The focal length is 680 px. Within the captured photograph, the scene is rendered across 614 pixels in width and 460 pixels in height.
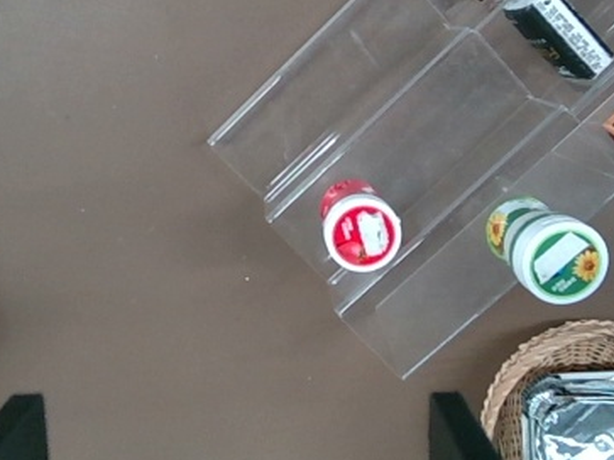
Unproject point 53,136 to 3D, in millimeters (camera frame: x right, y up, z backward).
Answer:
(-234, 87, -607)

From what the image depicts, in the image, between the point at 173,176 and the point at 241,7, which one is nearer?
the point at 241,7

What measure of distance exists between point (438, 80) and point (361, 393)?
0.31 meters

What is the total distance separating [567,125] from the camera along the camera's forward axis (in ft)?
1.86

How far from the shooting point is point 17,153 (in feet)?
2.00

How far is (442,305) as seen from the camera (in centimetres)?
62.2

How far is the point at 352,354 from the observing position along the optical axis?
66.4 centimetres

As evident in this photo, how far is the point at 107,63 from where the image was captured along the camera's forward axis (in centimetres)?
58.9

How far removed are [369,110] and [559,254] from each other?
10.14 inches

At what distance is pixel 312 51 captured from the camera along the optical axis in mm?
585

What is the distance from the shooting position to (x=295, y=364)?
2.183 feet

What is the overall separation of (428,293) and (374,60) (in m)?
0.22

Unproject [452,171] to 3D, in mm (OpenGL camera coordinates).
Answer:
(133, 54, -618)

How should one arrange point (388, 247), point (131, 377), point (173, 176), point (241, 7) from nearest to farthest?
point (388, 247), point (241, 7), point (173, 176), point (131, 377)

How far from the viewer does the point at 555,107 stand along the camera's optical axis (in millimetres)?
593

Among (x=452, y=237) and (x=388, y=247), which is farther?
(x=452, y=237)

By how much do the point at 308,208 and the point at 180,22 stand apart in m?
0.20

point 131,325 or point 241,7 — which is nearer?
point 241,7

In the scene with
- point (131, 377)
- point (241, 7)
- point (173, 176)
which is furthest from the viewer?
point (131, 377)

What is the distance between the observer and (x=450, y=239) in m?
0.60

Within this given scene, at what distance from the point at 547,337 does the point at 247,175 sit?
0.31m

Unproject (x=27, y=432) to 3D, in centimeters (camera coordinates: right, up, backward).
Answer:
(-5.4, -3.9, -13.2)

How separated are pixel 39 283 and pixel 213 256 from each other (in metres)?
0.17
